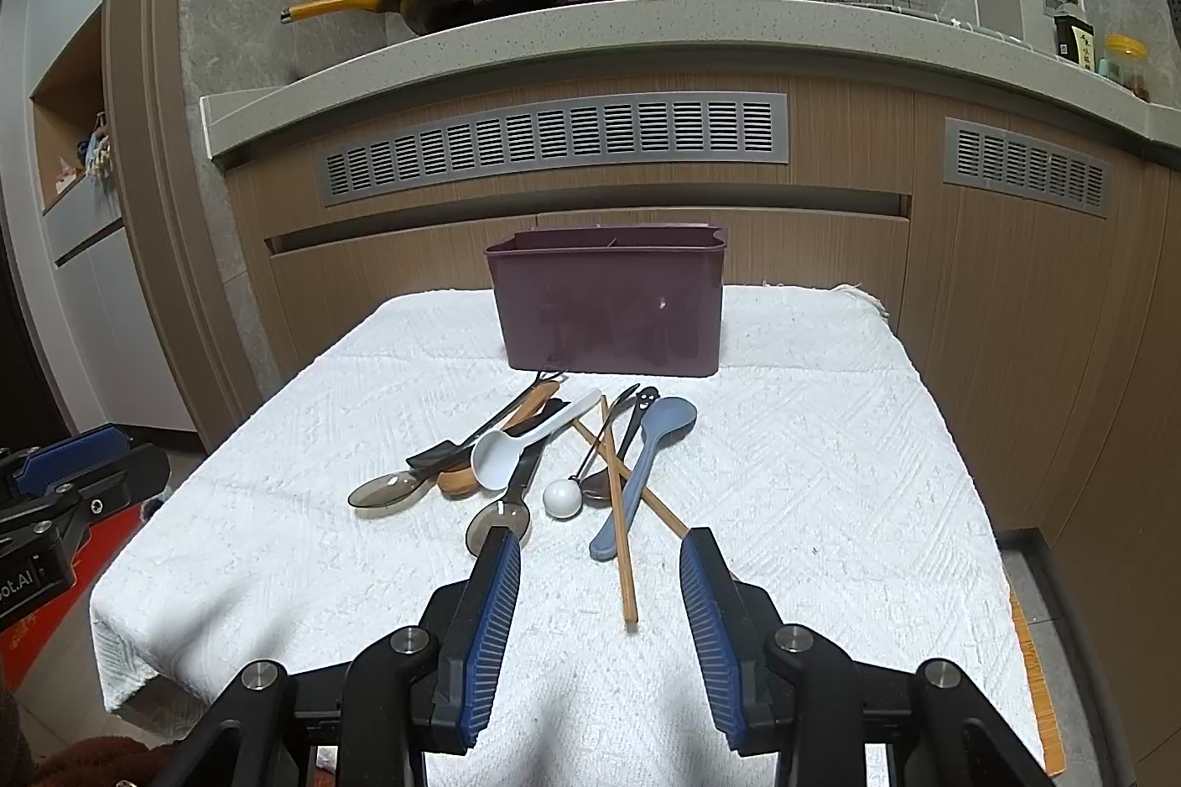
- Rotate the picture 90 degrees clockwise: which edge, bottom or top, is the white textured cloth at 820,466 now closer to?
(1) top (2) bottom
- (2)
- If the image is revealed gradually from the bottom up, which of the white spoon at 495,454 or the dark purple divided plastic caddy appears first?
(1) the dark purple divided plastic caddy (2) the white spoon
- (2)
